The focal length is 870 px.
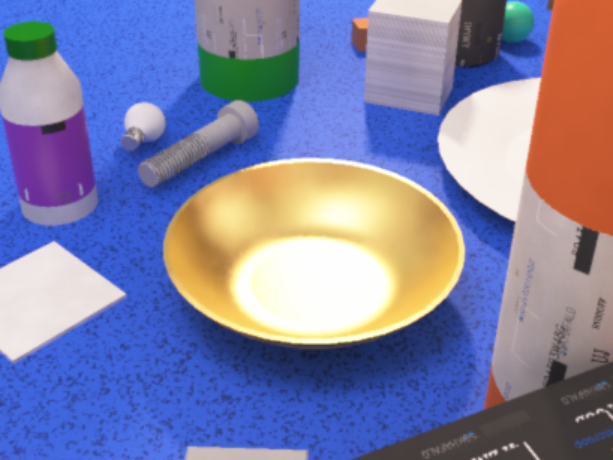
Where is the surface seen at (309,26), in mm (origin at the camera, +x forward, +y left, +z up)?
(865, -3, 205)

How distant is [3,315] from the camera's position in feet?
1.695

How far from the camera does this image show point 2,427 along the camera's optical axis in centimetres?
45.4

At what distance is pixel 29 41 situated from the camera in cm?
52.4

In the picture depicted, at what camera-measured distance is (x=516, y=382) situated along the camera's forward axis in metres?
0.402

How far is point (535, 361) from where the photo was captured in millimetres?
384

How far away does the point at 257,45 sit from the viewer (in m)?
0.705

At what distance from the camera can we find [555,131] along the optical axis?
1.076 feet

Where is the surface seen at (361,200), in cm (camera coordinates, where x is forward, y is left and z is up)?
(58.3, -3.7, 2.0)

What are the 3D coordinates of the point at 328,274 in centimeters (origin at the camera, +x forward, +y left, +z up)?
(54.5, -1.4, -2.8)

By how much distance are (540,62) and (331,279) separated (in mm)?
382

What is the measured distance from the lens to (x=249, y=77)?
721 millimetres

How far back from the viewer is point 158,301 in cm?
53.1
